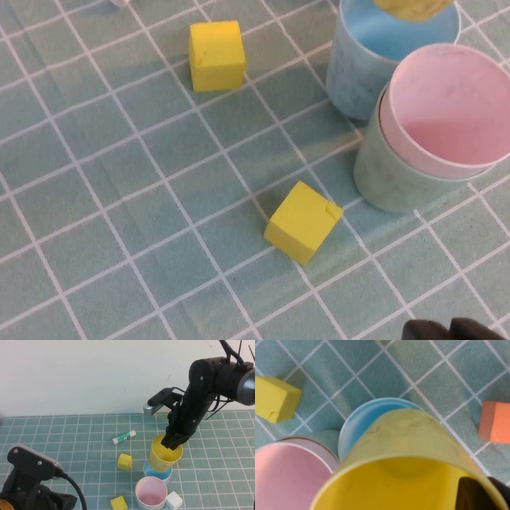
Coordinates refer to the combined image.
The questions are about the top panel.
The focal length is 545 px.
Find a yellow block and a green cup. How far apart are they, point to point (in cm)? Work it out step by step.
Yellow block: pixel (303, 222), depth ~ 34.0 cm
Green cup: pixel (399, 181), depth ~ 32.5 cm
Difference in the image plane ~ 6.0 cm
Depth difference = 34.0 - 32.5 = 1.5 cm
Distance = sqrt(difference in the image plane**2 + depth difference**2) = sqrt(6.0**2 + 1.5**2) = 6.2 cm
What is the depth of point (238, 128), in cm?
40.1
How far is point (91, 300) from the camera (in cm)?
35.0
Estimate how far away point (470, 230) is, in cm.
38.7
